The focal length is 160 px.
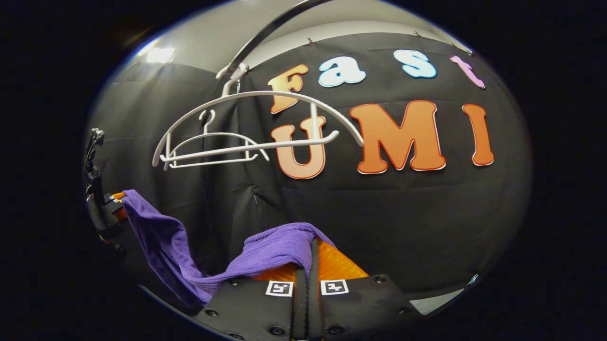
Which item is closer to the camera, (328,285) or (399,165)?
(328,285)

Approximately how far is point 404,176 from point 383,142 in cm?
16.9

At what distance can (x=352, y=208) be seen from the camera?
602 millimetres

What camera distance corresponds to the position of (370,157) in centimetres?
54.4

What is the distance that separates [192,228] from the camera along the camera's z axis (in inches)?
24.00

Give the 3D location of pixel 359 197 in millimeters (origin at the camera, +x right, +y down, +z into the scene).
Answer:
(226, 107, 583)

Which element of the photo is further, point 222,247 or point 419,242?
point 222,247

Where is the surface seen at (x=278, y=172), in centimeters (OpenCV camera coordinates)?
(-14.0, -1.0, 80.7)

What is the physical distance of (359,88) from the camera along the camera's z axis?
54.2 centimetres

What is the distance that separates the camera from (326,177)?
64.9cm

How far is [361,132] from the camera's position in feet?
1.809

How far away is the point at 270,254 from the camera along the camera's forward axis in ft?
0.302

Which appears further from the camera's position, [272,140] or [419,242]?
[272,140]

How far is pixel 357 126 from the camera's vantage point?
1.835ft

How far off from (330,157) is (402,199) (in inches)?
14.09

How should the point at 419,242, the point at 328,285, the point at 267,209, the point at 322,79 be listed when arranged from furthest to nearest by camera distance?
the point at 267,209, the point at 322,79, the point at 419,242, the point at 328,285

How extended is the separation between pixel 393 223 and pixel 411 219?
0.083 m

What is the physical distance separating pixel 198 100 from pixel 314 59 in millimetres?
777

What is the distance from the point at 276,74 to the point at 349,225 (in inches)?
42.29

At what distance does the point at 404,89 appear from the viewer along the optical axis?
0.443 meters

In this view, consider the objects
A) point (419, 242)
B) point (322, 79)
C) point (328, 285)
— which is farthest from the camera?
point (322, 79)

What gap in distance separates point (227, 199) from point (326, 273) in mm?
857

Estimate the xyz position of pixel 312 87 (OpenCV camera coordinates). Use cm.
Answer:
(4.0, -50.0, 65.6)
